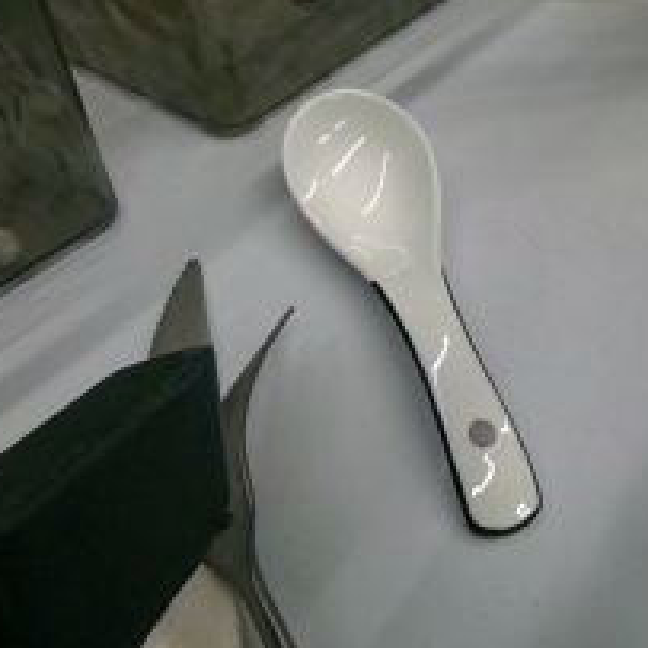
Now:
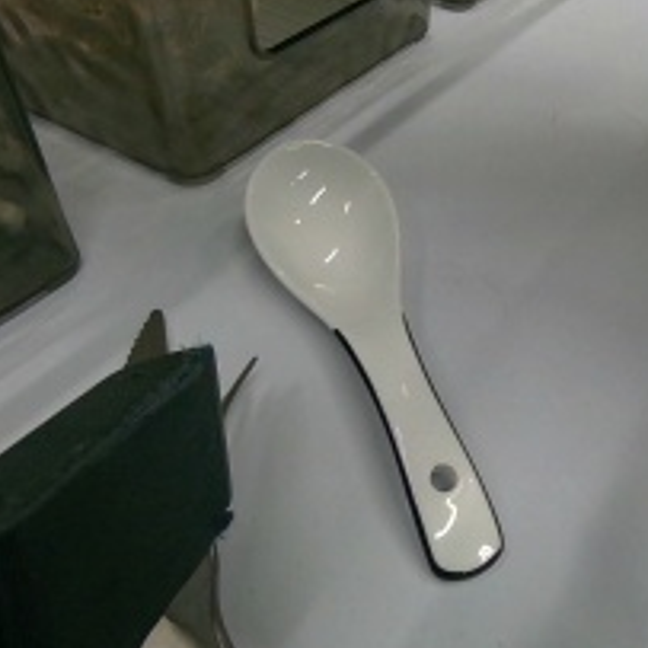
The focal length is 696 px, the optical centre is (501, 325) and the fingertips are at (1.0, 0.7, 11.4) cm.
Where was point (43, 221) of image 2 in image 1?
[81, 169]
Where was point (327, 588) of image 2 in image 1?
[363, 540]
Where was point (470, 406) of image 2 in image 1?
[510, 363]
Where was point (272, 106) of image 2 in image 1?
[310, 57]
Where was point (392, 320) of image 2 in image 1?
[431, 273]
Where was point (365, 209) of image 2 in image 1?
[404, 160]
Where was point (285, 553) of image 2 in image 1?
[321, 504]
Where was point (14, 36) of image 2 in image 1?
out of view
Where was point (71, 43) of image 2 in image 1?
out of view
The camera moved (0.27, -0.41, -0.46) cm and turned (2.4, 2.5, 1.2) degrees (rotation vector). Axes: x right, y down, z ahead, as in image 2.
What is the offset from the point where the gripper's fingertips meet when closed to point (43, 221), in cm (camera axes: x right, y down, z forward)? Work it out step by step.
Match in image 1: (81, 169)
Lens distortion: small, but the parallax is too slight for a reliable depth
Depth by eye ≈ 17.9 cm
Right of the camera = (x − centre x) × depth ÷ focal length = (43 − 501) × 17.9 ÷ 696 = -11.8 cm
Down from the camera = (y − centre y) × depth ÷ focal length = (221 − 325) × 17.9 ÷ 696 = -2.7 cm
Offset = (right, down, depth) − fingertips = (-11.8, -2.7, 17.9) − (1.0, 0.7, 11.4) = (-12.8, -3.4, 6.5) cm
Would the fingertips close on that exact spot? no
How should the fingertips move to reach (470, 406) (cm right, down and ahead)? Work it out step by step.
Match in image 1: (510, 363)
Lens distortion: small
With the camera's turn undone = (510, 363) rotated by (-2.4, -2.5, -1.2) degrees = (481, 392)
Parallax in y = 392 − 406 = -14 px
Pixels from centre = 392 − 325 = 67 px
Depth = (focal length × move down − pixels from centre × move ahead) ÷ parallax = (696 × (-0.41) − 67 × (-0.46)) ÷ (-14) = (-285.36 − (-30.82)) ÷ (-14) = -254.54 ÷ (-14) = 18.2 cm
Right of the camera = (x − centre x) × depth ÷ focal length = (470 − 501) × 18.2 ÷ 696 = -0.8 cm
Down from the camera = (y − centre y) × depth ÷ focal length = (406 − 325) × 18.2 ÷ 696 = 2.1 cm
Offset = (right, down, depth) − fingertips = (-0.8, 2.1, 18.2) − (1.0, 0.7, 11.4) = (-1.8, 1.4, 6.8) cm
Would the fingertips close on that exact spot? no
